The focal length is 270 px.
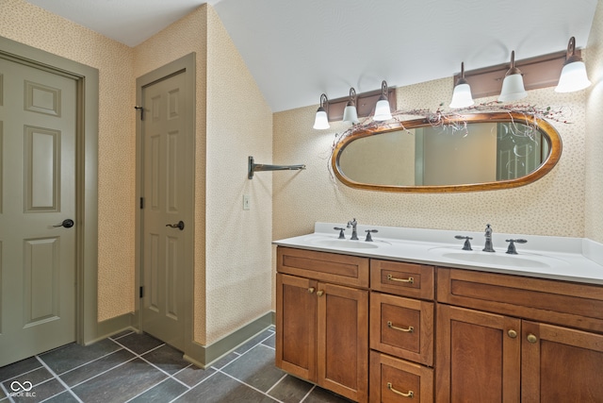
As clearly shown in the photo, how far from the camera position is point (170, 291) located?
213 cm

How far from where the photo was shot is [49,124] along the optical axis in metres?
1.98

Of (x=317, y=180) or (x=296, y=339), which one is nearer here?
(x=296, y=339)

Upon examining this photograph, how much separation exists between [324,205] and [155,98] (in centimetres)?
165

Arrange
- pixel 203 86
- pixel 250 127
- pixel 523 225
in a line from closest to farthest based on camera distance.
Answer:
pixel 523 225 < pixel 203 86 < pixel 250 127

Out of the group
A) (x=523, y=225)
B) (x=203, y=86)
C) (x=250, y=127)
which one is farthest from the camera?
(x=250, y=127)

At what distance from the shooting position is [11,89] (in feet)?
5.93

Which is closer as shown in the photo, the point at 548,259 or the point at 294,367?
the point at 548,259

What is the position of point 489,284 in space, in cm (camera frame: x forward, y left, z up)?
(116, -80, -35)

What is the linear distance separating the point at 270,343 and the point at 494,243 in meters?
1.75

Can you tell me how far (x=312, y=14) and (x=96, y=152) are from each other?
193cm

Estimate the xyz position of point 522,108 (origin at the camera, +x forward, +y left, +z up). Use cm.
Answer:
(157, -127, 54)

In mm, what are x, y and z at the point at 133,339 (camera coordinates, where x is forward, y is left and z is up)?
(2221, 1370, -1121)

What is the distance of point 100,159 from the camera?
2201 mm

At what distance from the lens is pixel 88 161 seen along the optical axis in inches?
83.6

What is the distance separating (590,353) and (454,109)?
1.37 metres

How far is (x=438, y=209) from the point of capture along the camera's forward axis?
1806 mm

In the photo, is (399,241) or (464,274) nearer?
(464,274)

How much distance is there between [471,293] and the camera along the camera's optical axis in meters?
1.20

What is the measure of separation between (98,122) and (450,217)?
273cm

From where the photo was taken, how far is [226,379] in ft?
5.68

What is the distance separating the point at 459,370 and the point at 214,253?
155 cm

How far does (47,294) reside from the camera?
1.99m
